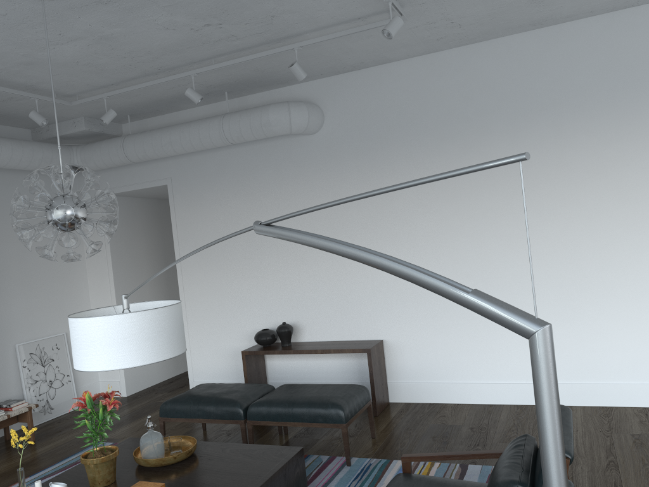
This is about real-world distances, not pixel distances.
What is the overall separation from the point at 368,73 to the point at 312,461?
350 centimetres

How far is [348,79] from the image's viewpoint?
215 inches

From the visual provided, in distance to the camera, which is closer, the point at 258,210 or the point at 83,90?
the point at 83,90

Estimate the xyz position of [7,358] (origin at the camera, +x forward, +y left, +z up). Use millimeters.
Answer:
(5847, 3293, -1197)

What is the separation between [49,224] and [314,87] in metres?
3.32

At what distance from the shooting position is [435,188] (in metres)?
5.18

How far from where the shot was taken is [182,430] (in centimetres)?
526

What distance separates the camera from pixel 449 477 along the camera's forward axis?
3.69 meters

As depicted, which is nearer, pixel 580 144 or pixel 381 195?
pixel 580 144

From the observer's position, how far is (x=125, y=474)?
3.30 metres

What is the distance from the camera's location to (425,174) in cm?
521

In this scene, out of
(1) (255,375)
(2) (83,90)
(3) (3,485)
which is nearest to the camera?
(3) (3,485)

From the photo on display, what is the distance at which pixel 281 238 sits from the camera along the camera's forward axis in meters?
1.16

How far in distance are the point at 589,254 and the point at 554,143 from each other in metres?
0.98

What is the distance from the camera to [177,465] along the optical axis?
336 cm

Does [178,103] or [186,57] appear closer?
[186,57]

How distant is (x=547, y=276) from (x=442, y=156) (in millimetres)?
1398

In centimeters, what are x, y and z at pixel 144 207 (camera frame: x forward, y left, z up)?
(737, 237, 48)

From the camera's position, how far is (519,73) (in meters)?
4.84

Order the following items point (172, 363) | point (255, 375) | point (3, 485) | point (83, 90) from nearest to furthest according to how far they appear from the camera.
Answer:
point (3, 485) < point (83, 90) < point (255, 375) < point (172, 363)

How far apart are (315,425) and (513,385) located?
195 centimetres

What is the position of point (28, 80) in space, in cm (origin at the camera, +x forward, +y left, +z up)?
(468, 246, 136)

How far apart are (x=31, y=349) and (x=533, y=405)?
5130 millimetres
